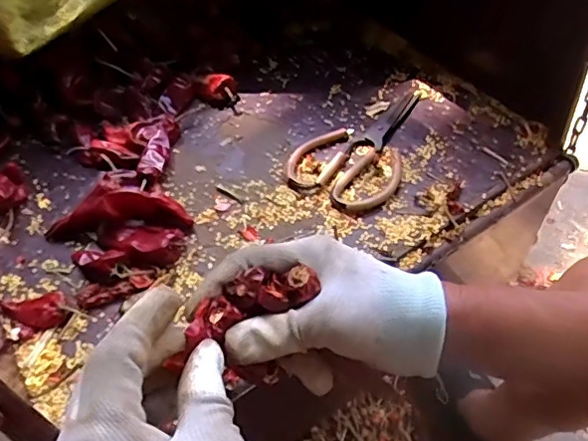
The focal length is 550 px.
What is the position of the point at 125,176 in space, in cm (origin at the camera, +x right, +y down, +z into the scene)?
(-16.9, -4.4, 57.1)

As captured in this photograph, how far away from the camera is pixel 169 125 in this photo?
61.7 cm

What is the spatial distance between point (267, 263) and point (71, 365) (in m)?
0.234

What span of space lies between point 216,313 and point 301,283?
49 mm

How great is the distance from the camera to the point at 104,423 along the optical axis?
0.696 ft

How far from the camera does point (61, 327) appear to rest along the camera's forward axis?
1.579 feet

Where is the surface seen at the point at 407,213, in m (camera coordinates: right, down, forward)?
(0.108, -0.007, 0.516)

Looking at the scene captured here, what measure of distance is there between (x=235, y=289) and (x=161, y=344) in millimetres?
56

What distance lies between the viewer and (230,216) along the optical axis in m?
0.544

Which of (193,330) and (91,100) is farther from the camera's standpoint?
(91,100)

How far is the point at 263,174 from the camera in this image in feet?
1.896

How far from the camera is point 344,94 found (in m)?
0.648

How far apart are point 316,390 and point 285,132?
0.360 metres

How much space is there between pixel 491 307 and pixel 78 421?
20.9 centimetres

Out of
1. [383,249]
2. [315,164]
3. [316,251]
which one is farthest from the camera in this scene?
[315,164]

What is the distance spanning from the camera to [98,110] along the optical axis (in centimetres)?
66.5

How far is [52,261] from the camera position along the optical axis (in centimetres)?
53.1

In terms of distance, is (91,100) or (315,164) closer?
(315,164)

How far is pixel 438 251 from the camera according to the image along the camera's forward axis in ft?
1.622

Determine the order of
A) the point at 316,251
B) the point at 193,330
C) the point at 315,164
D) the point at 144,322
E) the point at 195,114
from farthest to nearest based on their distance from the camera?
the point at 195,114 → the point at 315,164 → the point at 316,251 → the point at 193,330 → the point at 144,322

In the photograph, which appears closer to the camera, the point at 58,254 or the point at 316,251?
the point at 316,251

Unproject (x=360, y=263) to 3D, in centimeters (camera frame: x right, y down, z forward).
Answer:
(3.8, 2.4, 31.0)

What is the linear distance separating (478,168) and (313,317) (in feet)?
1.071
